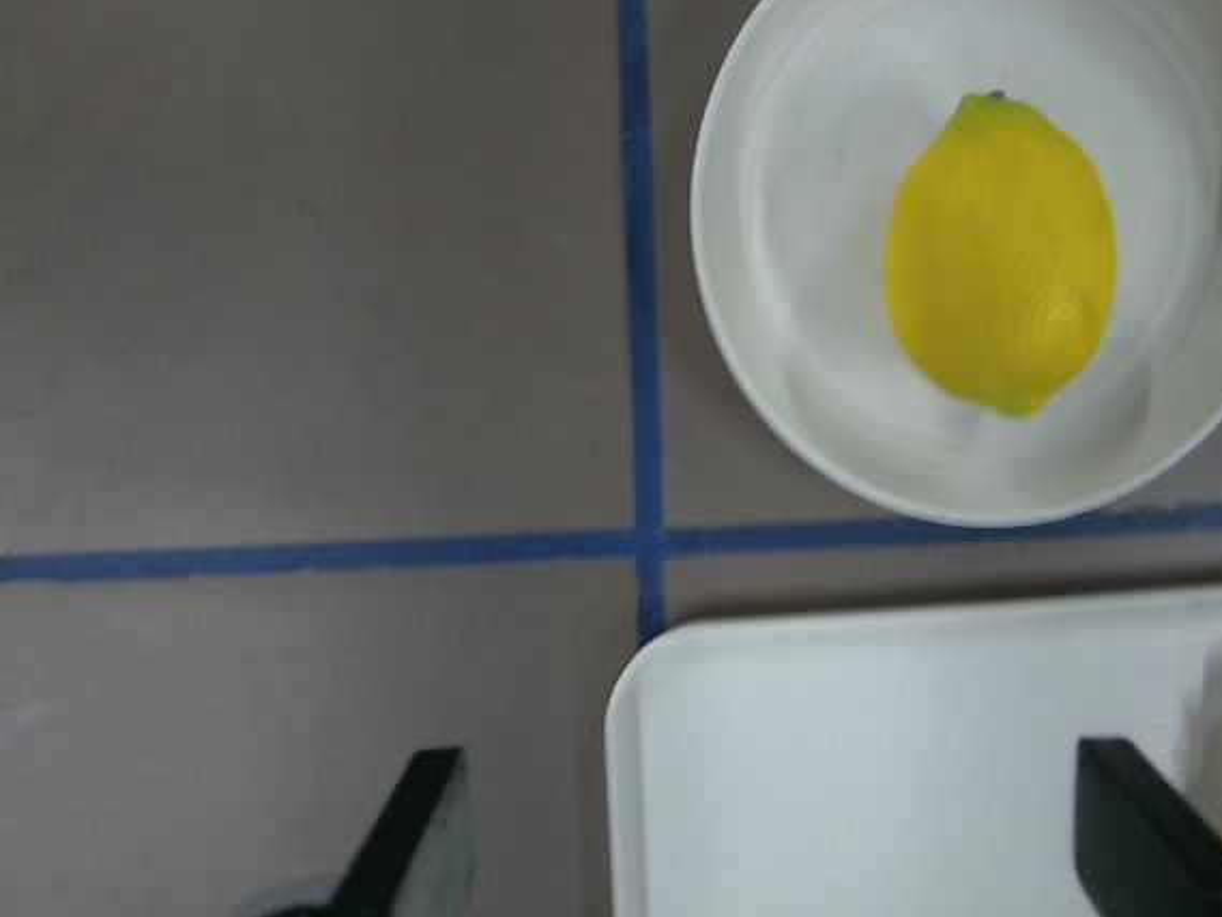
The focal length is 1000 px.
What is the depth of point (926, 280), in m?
0.288
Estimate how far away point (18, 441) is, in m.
0.326
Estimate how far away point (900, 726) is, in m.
0.351
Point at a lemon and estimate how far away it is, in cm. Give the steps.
Position in the image: (999, 267)
Edge pixels: (922, 369), (1083, 152)
Span in the image = √((1083 − 922)² + (369 − 152)²) = 270 px
Physical span ≈ 7.6 cm
Distance from the camera = focal length × physical span ÷ span in the image = 1000 × 7.6 ÷ 270 = 28.1 cm
